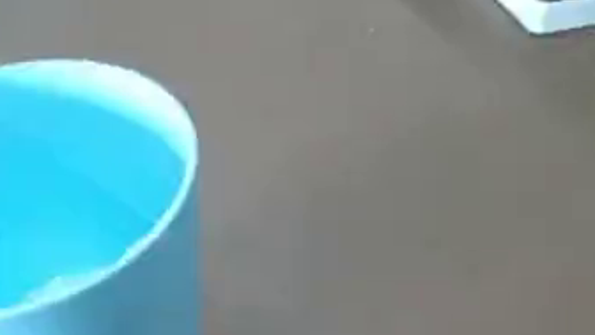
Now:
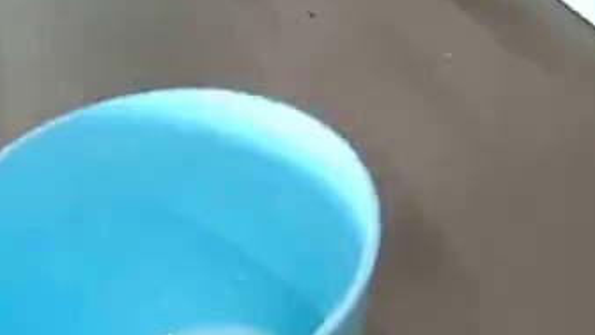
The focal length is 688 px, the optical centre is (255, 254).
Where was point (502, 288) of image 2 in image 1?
[385, 240]
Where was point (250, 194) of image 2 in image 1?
[137, 142]
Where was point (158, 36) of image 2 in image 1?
[106, 4]
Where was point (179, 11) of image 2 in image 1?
out of view
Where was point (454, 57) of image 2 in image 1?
[375, 34]
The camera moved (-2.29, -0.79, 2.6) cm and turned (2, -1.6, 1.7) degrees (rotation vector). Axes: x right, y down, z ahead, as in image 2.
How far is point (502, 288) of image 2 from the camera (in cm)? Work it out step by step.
Match in image 1: (385, 240)
Lens distortion: small
With the camera's turn undone = (385, 240) rotated by (-2, 1.6, -1.7) degrees = (405, 260)
Shift in x = 405 - 502 = -97 px
Pixels from centre = 405 - 255 = 150 px
Depth = (focal length × move right - pixels from centre × move ahead) / shift = (688 × (-2.29) - 150 × 2.6) / (-97) = (-1575.52 - 390) / (-97) = -1965.52 / (-97) = 20.3 cm
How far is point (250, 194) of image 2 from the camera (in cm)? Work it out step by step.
Match in image 1: (137, 142)
Lens distortion: small
With the camera's turn undone = (137, 142) rotated by (-2, 1.6, -1.7) degrees = (154, 170)
Shift in x = 154 - 250 = -96 px
Pixels from centre = 154 - 255 = -101 px
Depth = (focal length × move right - pixels from centre × move ahead) / shift = (688 × (-2.29) - (-101) × 2.6) / (-96) = (-1575.52 - (-262.6)) / (-96) = -1312.92 / (-96) = 13.7 cm
